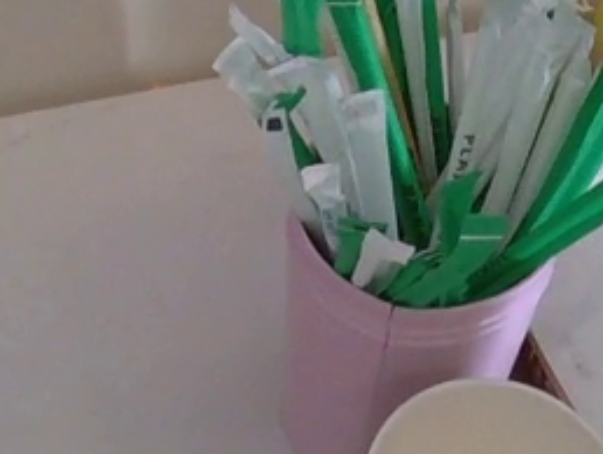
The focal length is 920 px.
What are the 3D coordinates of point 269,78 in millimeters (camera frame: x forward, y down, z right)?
(296, -46, -10)

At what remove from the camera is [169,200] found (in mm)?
545

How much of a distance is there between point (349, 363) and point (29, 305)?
220 millimetres

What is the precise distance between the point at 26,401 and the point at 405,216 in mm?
230

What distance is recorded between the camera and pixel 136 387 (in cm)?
46.2

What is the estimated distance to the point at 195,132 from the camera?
0.582 meters

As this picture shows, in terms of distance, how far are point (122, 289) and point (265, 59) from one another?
0.236m

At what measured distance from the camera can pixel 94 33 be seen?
57.7 centimetres

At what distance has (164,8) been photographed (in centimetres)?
58.0

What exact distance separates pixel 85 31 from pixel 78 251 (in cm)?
14.4

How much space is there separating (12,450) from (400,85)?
256 mm

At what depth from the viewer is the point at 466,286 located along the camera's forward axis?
315mm

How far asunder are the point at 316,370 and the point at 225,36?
0.305 metres

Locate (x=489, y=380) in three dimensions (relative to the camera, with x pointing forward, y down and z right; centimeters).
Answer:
(31.6, 5.4, 6.6)

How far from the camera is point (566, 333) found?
45.9cm

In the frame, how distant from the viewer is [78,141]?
1.882 ft

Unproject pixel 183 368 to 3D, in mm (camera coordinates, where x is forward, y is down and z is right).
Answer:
(470, 73, -61)

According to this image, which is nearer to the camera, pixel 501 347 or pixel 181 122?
pixel 501 347

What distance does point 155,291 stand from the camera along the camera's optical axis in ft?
1.644
